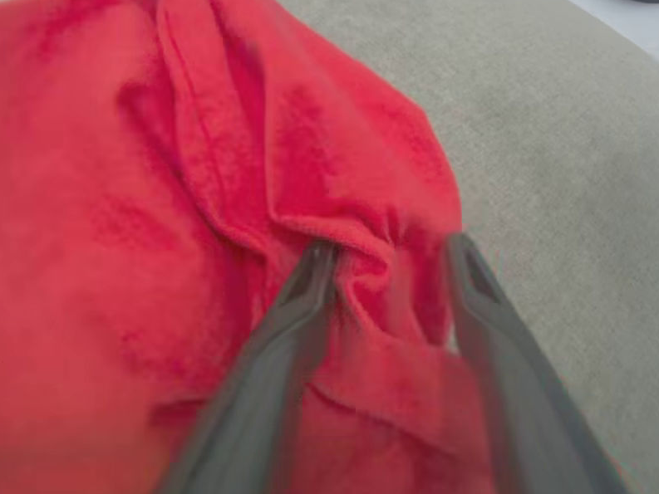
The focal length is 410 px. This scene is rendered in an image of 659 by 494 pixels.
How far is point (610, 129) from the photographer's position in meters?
0.25

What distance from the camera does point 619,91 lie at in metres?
0.28

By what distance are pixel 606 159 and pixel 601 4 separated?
39.64 inches

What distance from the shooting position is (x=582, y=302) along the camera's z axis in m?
0.17

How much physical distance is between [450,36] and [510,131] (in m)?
0.09

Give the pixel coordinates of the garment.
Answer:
(44,222)

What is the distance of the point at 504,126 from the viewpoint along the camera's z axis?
216mm

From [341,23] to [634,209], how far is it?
8.24 inches

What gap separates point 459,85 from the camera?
228 mm

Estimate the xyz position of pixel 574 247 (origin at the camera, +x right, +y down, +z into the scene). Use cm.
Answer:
(12.0, 0.1, 18.3)

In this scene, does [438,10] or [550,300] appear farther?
[438,10]

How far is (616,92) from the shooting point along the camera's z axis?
0.27m

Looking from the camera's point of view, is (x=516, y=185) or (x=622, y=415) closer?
(x=622, y=415)

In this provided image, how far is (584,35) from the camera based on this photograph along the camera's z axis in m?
0.32

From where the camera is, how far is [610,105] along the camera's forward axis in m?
0.26

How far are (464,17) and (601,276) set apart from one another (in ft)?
0.72

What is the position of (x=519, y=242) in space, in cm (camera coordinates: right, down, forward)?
(8.7, -0.2, 17.7)

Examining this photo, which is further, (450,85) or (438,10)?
(438,10)
